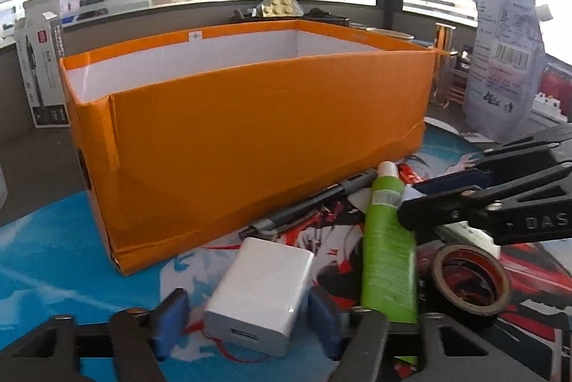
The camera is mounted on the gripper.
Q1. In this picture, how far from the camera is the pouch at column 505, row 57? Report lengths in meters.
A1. Approximately 0.279 meters

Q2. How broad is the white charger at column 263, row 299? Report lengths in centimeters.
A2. Approximately 3.6 centimeters

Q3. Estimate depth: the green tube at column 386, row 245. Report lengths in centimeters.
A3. Approximately 17.6 centimeters

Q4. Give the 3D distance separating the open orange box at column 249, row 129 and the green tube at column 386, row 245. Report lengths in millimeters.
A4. Approximately 99 millimeters

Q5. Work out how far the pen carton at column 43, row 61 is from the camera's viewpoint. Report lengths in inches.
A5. Approximately 12.8 inches

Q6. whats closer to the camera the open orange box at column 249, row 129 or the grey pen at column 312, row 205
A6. The open orange box

